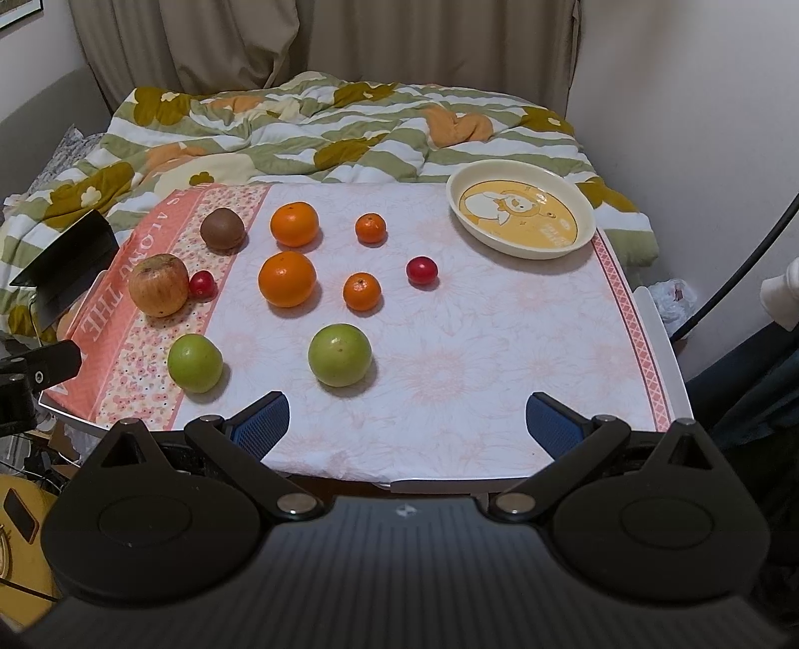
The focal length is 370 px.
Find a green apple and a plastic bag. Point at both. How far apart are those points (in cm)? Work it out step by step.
Green apple: pixel (339, 352), depth: about 28.8 cm
Plastic bag: pixel (675, 298), depth: about 72.2 cm
Difference in the image plane: about 70.2 cm
Depth difference = 72.2 - 28.8 = 43.4 cm
Straight-line distance = sqrt(difference in the image plane^2 + depth difference^2) = sqrt(70.2^2 + 43.4^2) = 82.5 cm
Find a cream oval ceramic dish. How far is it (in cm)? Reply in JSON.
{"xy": [523, 210], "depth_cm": 47.1}
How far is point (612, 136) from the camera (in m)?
0.99
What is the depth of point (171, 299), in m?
0.33
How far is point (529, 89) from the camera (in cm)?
136.4
